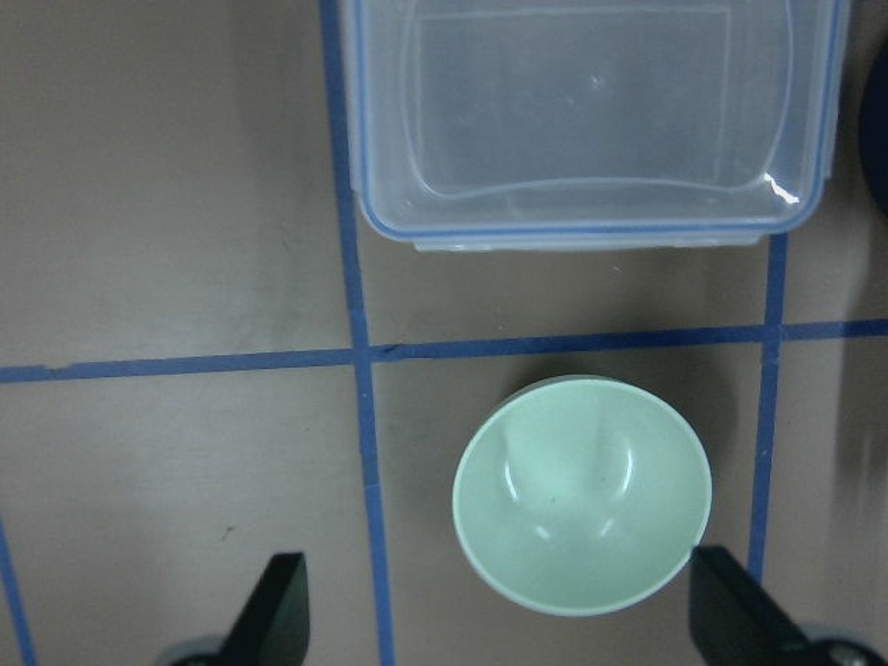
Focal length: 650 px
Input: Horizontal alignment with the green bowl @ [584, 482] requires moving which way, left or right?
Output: Right
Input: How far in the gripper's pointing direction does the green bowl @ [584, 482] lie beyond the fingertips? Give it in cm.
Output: About 23.0 cm
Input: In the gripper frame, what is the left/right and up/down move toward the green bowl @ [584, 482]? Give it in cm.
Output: 7.2 cm right / 5.9 cm down
